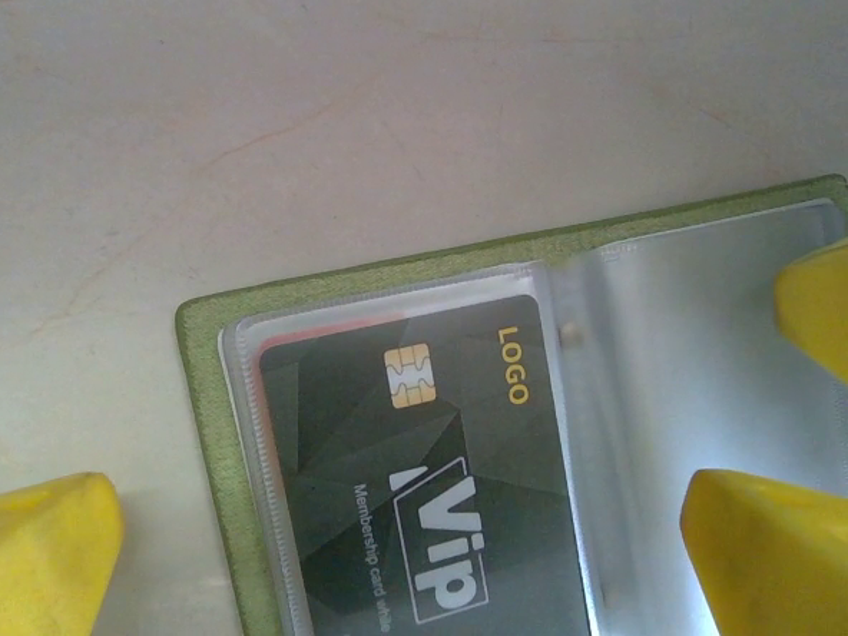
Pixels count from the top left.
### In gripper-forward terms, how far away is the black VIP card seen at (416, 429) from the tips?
1.4 centimetres.

